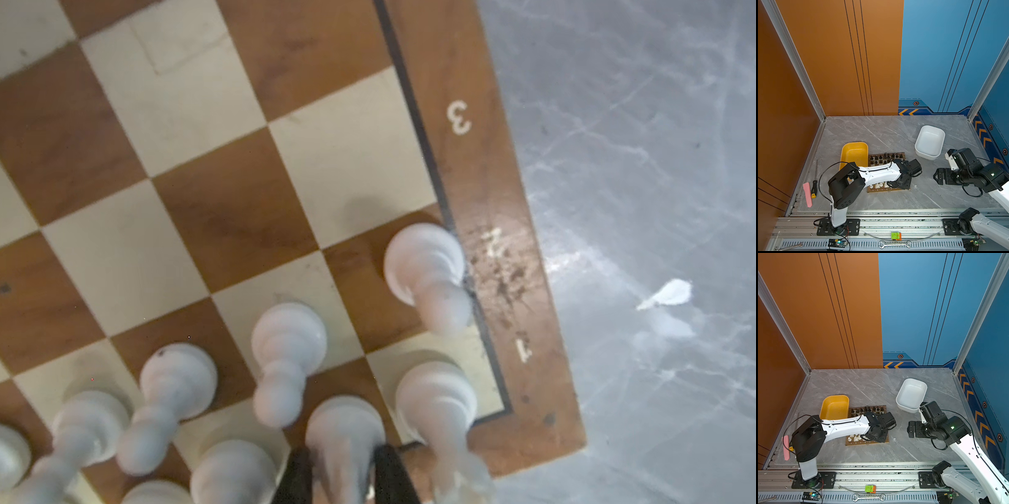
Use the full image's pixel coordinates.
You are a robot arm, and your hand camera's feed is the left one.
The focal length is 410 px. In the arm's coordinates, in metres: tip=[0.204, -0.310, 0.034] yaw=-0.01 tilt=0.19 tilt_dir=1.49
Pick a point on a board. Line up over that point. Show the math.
Board: pixel (504, 230)
Spot straight below the gripper: (341, 473)
Gap right in the picture ≈ 0.033 m
Gap up in the picture ≈ 0.052 m
Picture right, in the arm's axes = (cos(yaw), sin(yaw)) = (cos(-0.01), sin(-0.01)) = (1.000, -0.010)
Picture up, in the arm's axes = (-sin(yaw), cos(yaw)) = (0.010, 1.000)
Move = gap right × picture right + gap up × picture up = 0.033 × (1.000, -0.010) + 0.052 × (0.010, 1.000) = (0.034, 0.052) m
Target = tip + move = (0.204, -0.310) + (0.034, 0.052) = (0.238, -0.258) m
Length of the move = √(0.034² + 0.052²) = 0.062 m
Lined up before the move (within 0.02 m)? 0.062 ≥ 0.02, so no
